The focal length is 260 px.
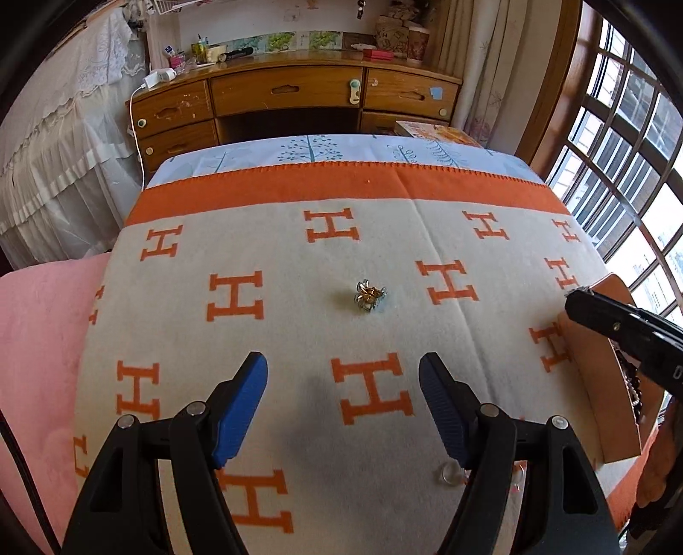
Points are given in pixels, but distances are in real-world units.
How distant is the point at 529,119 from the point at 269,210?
34.00 inches

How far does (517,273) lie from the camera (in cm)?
22.1

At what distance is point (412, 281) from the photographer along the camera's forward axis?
8.17 inches

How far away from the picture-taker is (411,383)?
16.2 centimetres

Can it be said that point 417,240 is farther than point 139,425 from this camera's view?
Yes

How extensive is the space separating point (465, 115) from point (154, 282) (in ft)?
3.374

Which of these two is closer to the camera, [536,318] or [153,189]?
[536,318]

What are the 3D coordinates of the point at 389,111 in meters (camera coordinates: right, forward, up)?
(0.169, 0.731, 0.607)

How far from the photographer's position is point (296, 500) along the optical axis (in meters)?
0.118

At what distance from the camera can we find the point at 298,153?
0.316 meters

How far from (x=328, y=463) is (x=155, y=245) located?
0.250 metres

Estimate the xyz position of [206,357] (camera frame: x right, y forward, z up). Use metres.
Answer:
(-0.093, 0.164, -0.048)

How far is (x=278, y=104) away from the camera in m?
0.684

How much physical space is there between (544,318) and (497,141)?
2.853 ft

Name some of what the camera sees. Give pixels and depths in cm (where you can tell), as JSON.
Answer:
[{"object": "wooden desk", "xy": [290, 92], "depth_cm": 65.3}, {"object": "blanket", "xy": [325, 265], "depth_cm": 21.2}, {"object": "pink fleece", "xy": [39, 333]}]

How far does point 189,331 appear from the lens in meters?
0.173

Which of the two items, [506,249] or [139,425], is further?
[506,249]

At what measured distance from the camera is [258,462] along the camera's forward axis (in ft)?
0.424
